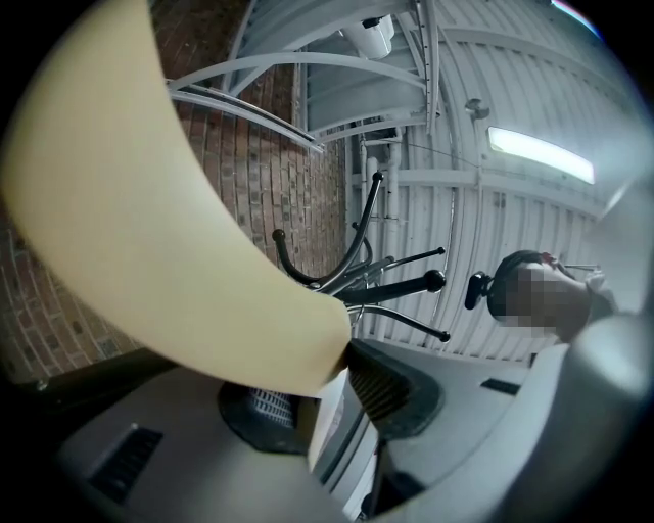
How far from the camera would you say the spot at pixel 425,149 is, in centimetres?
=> approximately 118.1 centimetres
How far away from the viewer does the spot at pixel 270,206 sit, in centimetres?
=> approximately 68.3 centimetres
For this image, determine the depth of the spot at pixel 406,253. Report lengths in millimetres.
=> approximately 1560 millimetres
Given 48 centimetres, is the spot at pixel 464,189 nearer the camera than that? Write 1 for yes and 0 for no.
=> 0
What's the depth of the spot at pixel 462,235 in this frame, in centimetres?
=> approximately 121.6 centimetres
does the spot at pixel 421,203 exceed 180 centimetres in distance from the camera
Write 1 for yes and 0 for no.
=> 0
